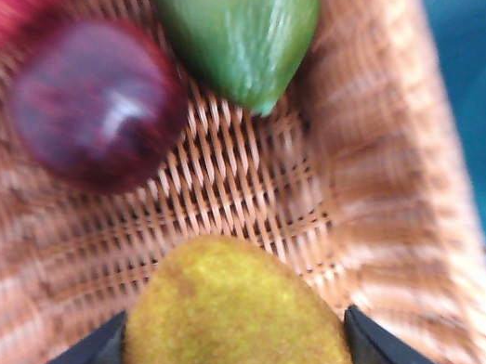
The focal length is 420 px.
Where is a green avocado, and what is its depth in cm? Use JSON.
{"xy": [243, 45], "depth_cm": 13.8}
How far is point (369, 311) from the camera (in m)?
0.183
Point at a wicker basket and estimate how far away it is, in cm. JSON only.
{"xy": [347, 183], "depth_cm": 16.8}
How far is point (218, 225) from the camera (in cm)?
19.1
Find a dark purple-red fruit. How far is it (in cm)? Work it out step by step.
Pixel: (98, 101)
Endpoints: (49, 169), (151, 40)
Apparent size = sqrt((151 - 49)**2 + (169 - 40)**2) = 164 px
Physical size ~ 5.4 cm
Depth = focal length * physical size / apparent size = 420 * 5.4 / 164 = 13.8 cm
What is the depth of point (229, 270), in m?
0.111
